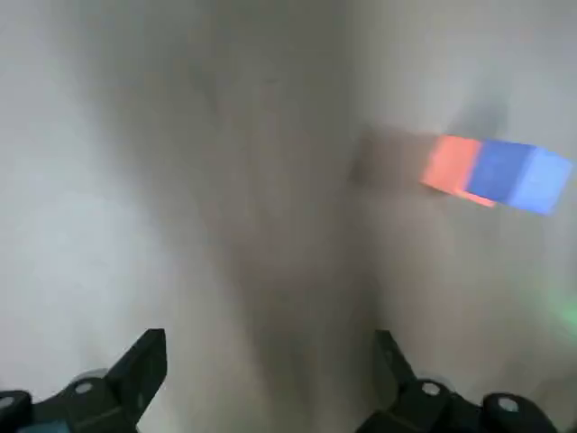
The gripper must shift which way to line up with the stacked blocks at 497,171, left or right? right
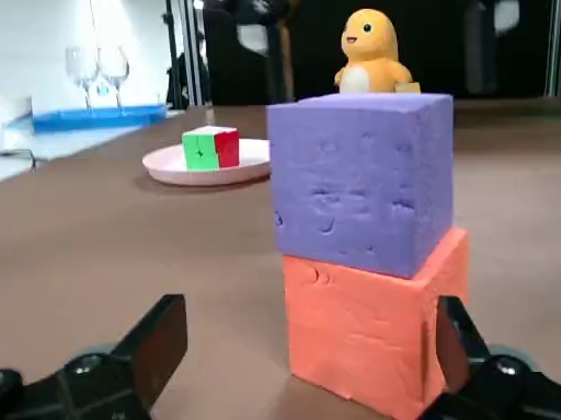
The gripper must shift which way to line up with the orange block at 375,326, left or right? right
